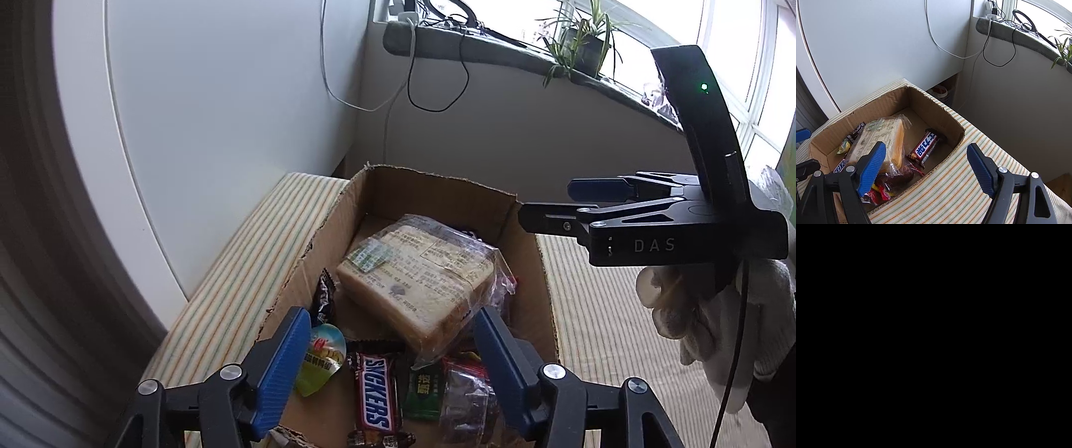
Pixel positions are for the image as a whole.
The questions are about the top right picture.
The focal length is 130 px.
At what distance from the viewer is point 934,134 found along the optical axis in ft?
0.746

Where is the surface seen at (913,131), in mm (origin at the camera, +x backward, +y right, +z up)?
(-252, -42, -41)

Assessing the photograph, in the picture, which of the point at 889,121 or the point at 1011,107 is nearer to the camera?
the point at 889,121

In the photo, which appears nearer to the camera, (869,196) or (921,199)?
(869,196)

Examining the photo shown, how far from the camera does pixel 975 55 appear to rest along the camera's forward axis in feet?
1.807

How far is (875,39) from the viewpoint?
10.01 inches

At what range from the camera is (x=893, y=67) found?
1.159 feet

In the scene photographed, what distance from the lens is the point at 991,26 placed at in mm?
407

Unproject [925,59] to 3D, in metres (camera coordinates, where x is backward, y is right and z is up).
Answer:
(-0.430, -0.031, 0.191)

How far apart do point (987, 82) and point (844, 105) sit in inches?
24.09

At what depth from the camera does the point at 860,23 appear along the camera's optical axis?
0.196 metres

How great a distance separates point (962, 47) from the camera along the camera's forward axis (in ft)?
1.804

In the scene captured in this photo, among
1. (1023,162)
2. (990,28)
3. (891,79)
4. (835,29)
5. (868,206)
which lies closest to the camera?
(868,206)

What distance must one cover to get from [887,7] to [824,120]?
0.347 meters

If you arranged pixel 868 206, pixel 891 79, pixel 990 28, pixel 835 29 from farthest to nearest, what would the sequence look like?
pixel 990 28 → pixel 891 79 → pixel 835 29 → pixel 868 206

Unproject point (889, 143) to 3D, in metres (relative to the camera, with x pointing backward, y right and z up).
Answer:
(-0.170, -0.063, -0.045)

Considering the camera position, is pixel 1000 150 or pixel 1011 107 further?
pixel 1011 107

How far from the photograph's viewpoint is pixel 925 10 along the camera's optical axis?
294mm

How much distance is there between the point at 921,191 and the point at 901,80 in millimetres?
329

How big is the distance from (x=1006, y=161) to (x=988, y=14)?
0.619m

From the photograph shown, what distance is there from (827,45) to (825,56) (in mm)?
24

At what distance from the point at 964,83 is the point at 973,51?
0.670 feet

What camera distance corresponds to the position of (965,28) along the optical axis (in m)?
0.473
